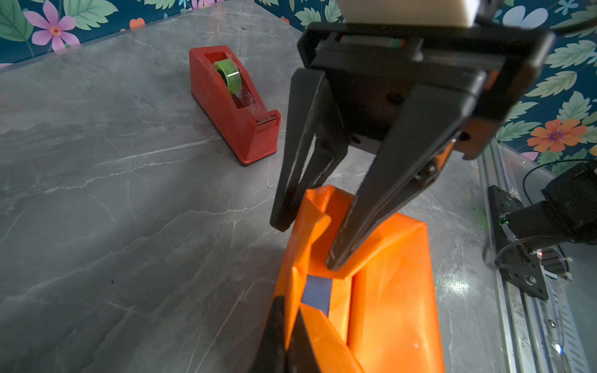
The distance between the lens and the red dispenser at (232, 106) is twenty-six centimetres.
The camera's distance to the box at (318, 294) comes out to ten centimetres.
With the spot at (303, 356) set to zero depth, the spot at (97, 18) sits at twenty-eight centimetres.
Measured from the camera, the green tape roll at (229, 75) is twenty-seven centimetres away.
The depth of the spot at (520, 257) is thirty-five centimetres.
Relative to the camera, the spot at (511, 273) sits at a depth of thirty-two centimetres.
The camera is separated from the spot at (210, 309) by twenty centimetres.
